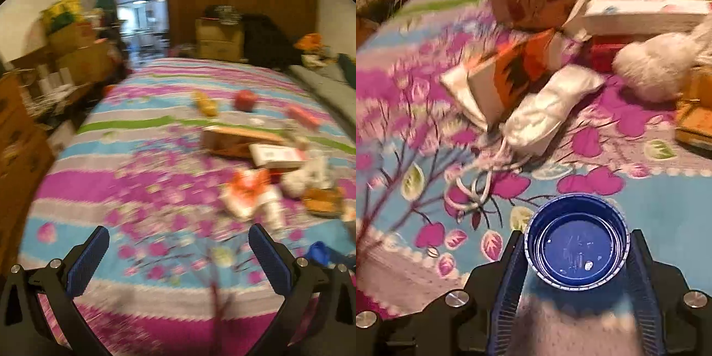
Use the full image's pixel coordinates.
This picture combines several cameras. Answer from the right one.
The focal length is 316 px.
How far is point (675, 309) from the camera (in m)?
0.074
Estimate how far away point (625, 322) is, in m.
0.117
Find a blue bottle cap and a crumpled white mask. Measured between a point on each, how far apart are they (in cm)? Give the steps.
Blue bottle cap: pixel (577, 244), depth ≈ 12.2 cm
Crumpled white mask: pixel (549, 112), depth ≈ 18.5 cm
Offset in the image plane ≈ 6.3 cm
Depth offset = 18.5 - 12.2 = 6.3 cm
Straight-line distance = sqrt(offset in the image plane^2 + depth offset^2) = sqrt(6.3^2 + 6.3^2) = 8.9 cm
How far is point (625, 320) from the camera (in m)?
0.118
